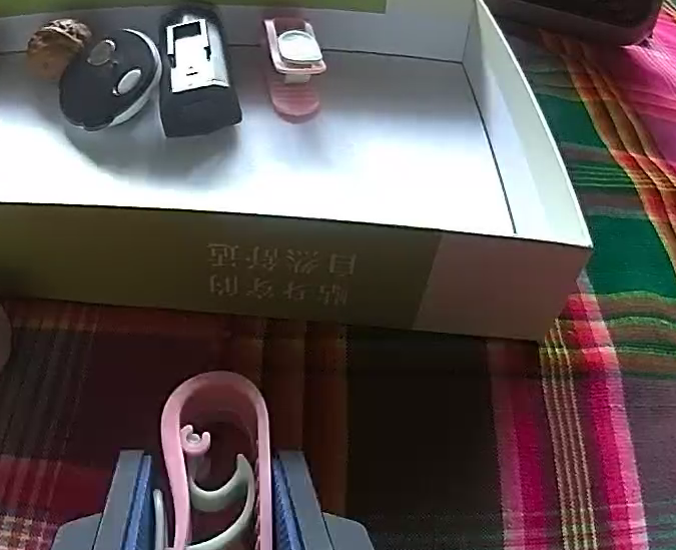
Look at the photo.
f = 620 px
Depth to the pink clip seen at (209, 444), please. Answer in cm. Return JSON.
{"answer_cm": 11.9}
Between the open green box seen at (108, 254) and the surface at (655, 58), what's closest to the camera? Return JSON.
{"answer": "open green box seen at (108, 254)"}
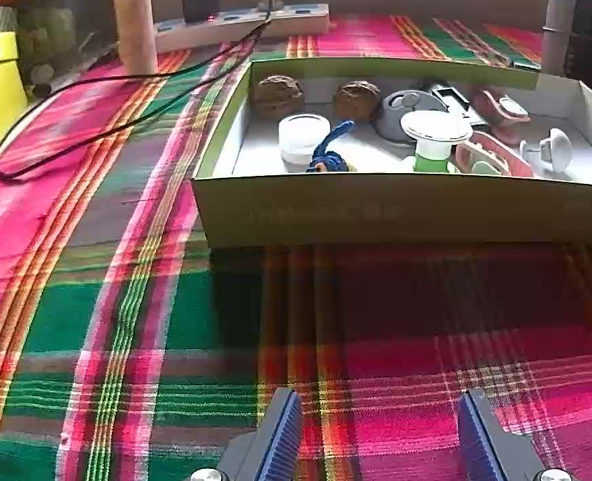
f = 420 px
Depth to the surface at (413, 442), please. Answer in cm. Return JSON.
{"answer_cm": 11.1}
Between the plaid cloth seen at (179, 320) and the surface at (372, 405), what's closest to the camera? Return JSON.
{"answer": "surface at (372, 405)"}
